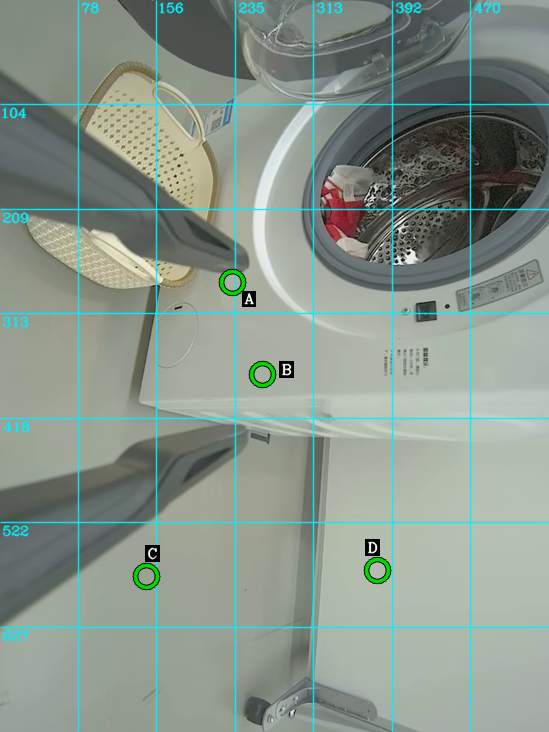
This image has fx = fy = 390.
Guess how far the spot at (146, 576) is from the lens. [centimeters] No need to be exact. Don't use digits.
Sixty-three centimetres.

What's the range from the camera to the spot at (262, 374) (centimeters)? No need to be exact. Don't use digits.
Forty-seven centimetres.

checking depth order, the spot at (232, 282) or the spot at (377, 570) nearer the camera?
The spot at (232, 282).

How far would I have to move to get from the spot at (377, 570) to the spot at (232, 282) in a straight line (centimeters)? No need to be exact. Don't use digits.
Seventy-one centimetres.

